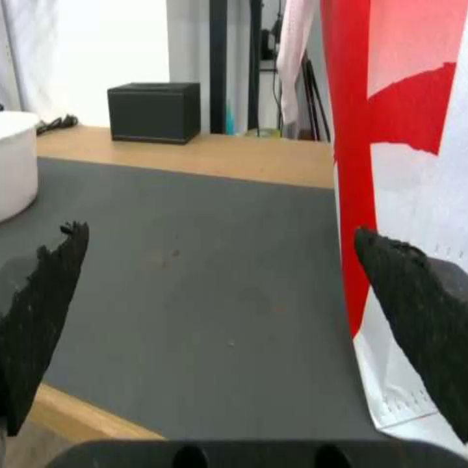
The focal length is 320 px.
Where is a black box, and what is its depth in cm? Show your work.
Position in the image: (159, 112)
Edge pixels: (109, 113), (199, 113)
Apparent size = 199 - 109 = 90 px
Physical size: about 22.5 cm
Depth = focal length * physical size / apparent size = 320 * 22.5 / 90 = 80.0 cm
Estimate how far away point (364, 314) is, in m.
0.218
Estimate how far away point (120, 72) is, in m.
0.889
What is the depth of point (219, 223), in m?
0.443
